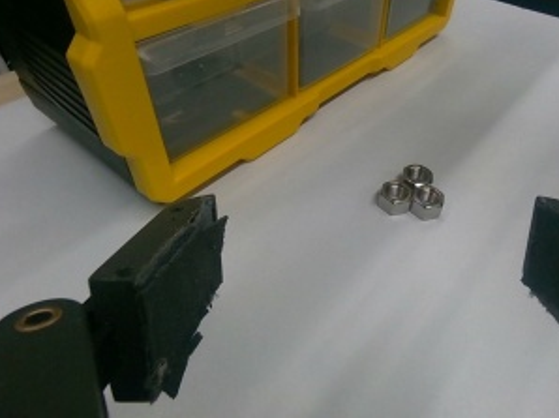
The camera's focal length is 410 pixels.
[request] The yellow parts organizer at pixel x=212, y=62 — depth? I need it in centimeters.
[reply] ~24.5 cm
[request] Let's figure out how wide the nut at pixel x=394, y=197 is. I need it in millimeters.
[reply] ~22 mm
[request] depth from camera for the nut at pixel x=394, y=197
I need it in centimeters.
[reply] ~27.2 cm
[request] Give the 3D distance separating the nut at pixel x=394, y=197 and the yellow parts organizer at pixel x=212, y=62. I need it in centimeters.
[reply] ~14.2 cm
